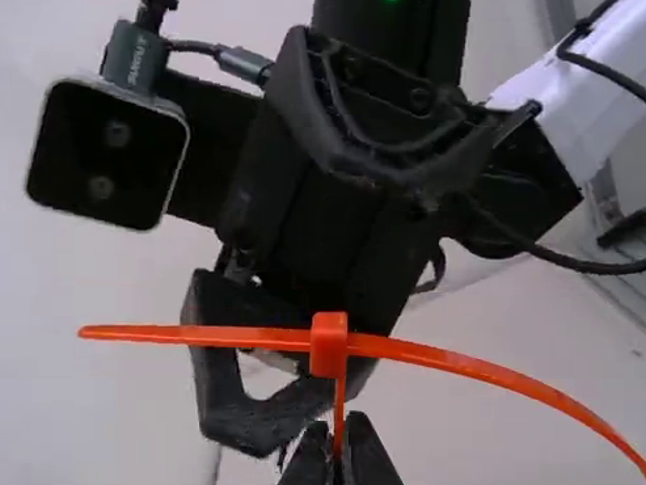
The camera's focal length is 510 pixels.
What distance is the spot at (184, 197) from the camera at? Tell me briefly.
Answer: 7.6 in from the camera.
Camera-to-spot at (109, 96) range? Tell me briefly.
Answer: About 6.2 in.
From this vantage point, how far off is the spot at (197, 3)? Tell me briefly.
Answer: Its depth is about 31.3 in.
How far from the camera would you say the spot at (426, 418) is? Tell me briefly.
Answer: Its depth is about 28.5 in.
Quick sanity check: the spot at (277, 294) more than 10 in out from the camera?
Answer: No
